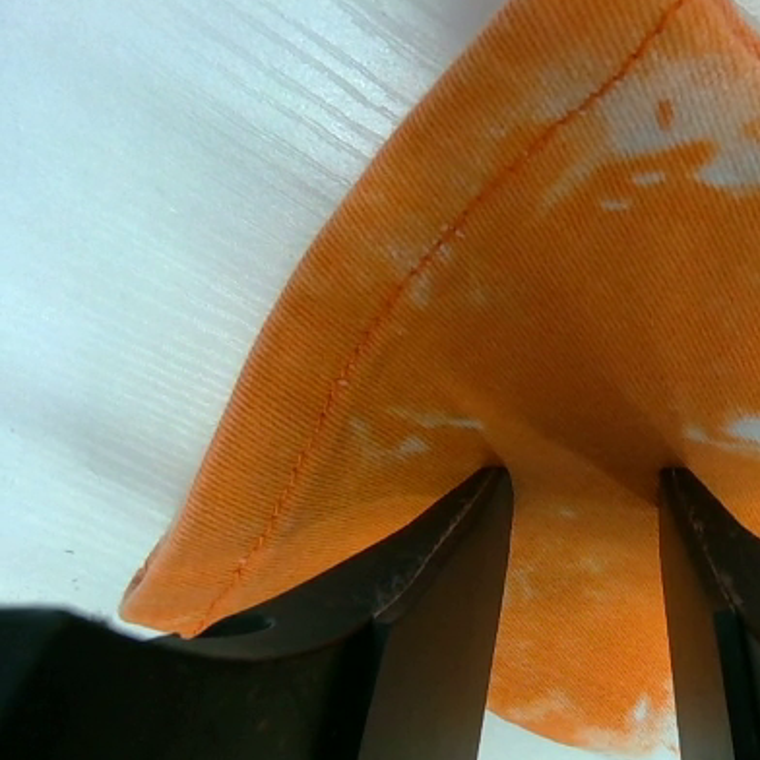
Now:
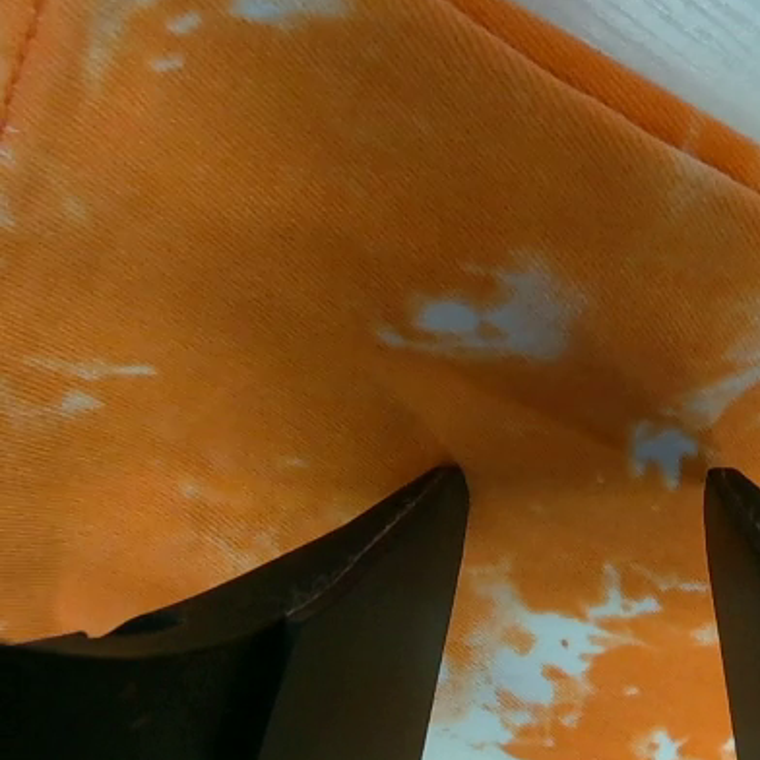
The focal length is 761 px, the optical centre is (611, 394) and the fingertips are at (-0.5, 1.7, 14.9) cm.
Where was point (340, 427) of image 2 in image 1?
[618, 491]
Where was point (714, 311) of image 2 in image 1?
out of view
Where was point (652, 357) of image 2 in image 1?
out of view
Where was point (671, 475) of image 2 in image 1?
out of view
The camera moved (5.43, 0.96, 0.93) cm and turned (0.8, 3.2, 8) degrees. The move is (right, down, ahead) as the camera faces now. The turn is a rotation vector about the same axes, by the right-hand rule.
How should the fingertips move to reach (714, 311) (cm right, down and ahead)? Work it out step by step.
Match in image 1: out of view, so can't triangulate
Estimated depth ≈ 13.4 cm
Right of the camera = (x - centre x) × depth / focal length = (714 - 611) × 13.4 / 761 = 1.8 cm
Down from the camera = (y - centre y) × depth / focal length = (311 - 394) × 13.4 / 761 = -1.5 cm
From the fingertips = (right, down, depth) - fingertips = (1.8, -1.5, 13.4) - (-0.5, 1.7, 14.9) = (2.3, -3.2, -1.5) cm
Is that point where the fingertips would close? no
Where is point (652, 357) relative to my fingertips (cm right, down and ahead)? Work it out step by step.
Match in image 1: out of view, so can't triangulate
Estimated depth ≈ 13.7 cm
Right of the camera = (x - centre x) × depth / focal length = (652 - 611) × 13.7 / 761 = 0.7 cm
Down from the camera = (y - centre y) × depth / focal length = (357 - 394) × 13.7 / 761 = -0.7 cm
From the fingertips = (right, down, depth) - fingertips = (0.7, -0.7, 13.7) - (-0.5, 1.7, 14.9) = (1.2, -2.4, -1.2) cm
Is that point where the fingertips would close? no
